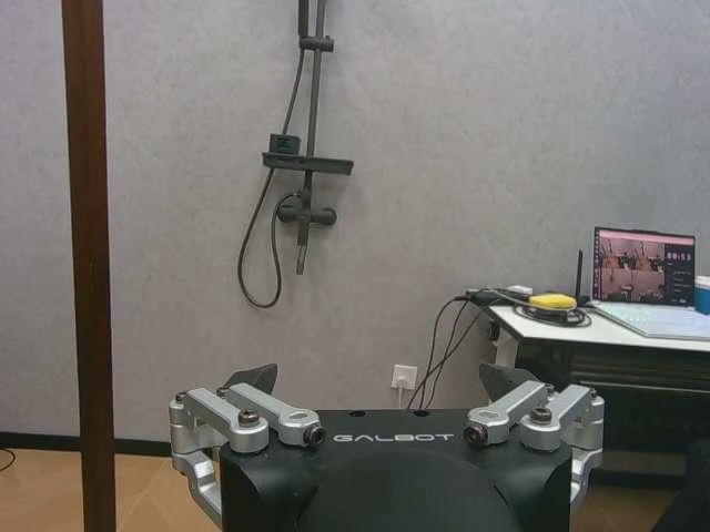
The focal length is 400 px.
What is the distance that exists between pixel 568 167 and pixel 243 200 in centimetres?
102.6

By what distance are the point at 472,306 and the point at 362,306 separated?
14.18 inches

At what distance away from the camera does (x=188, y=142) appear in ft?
4.03

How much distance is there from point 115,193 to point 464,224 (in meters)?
1.10

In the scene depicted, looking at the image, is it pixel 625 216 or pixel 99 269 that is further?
pixel 625 216

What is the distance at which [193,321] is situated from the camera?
4.367ft

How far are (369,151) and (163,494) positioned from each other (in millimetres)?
1239

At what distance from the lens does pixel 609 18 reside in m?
1.18

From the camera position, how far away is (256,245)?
1286mm

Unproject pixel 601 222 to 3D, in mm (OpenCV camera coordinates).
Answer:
(820, -127, 1281)

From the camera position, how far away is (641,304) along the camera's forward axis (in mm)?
1149

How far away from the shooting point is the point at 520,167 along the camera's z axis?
4.105 feet

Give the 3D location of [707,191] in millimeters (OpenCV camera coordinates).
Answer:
(1152, -225, 1271)

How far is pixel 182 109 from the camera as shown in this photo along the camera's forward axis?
1209 millimetres

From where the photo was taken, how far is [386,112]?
1221mm

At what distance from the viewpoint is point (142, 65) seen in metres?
1.19

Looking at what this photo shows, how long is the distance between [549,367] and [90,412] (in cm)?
100.6

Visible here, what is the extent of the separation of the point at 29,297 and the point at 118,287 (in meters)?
0.32

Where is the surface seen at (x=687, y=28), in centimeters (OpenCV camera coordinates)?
(101.5, -69.8, 119.4)

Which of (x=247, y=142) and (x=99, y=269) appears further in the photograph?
(x=247, y=142)

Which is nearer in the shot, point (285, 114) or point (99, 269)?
point (99, 269)
